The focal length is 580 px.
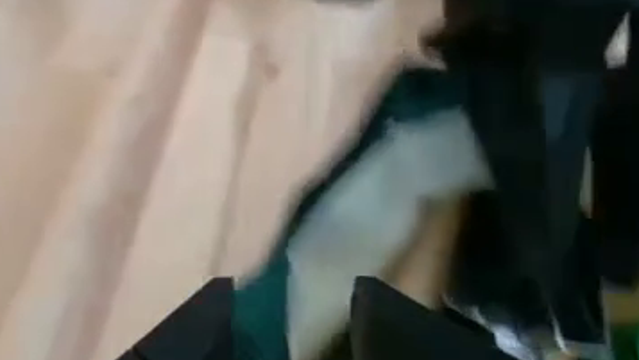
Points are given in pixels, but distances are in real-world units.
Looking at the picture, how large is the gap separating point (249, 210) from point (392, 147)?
0.157m

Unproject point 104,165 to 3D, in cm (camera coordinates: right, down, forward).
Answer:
(-11.9, -0.8, 31.0)

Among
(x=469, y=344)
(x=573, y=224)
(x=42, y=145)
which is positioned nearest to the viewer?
(x=469, y=344)

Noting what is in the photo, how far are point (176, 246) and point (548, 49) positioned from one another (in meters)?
0.197

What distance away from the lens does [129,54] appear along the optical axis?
37.4cm

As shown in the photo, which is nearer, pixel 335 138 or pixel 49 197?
pixel 49 197

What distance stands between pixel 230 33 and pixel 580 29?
0.960 feet

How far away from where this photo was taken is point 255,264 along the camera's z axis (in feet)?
0.941

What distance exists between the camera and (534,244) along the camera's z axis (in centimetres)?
16.9

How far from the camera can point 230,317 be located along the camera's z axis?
0.087m

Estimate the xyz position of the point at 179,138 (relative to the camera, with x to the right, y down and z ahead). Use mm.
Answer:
(-82, -24, 332)

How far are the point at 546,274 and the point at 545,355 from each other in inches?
0.88

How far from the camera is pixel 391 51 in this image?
1.374ft

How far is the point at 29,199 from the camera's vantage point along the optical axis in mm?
287

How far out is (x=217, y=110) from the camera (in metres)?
0.353

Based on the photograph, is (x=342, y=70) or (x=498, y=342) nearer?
(x=498, y=342)

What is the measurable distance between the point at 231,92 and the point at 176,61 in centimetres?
4.6

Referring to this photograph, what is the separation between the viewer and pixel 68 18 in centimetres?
38.9

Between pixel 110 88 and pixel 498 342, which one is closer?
pixel 498 342

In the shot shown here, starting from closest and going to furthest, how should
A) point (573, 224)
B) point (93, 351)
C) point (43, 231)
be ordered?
point (573, 224), point (93, 351), point (43, 231)

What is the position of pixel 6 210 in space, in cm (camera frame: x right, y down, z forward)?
(-16.2, 1.5, 28.0)

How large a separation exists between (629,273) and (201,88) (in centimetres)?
26.4

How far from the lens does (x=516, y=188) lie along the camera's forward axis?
6.60 inches
